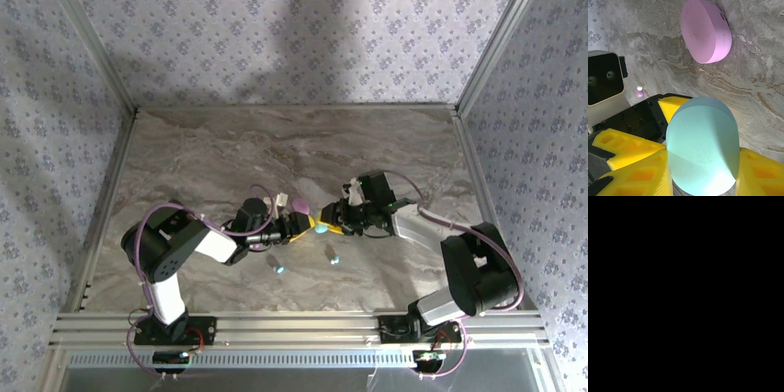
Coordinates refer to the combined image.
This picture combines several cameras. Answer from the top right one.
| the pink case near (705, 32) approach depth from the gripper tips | 7.2 centimetres |
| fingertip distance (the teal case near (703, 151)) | 1.4 centimetres |
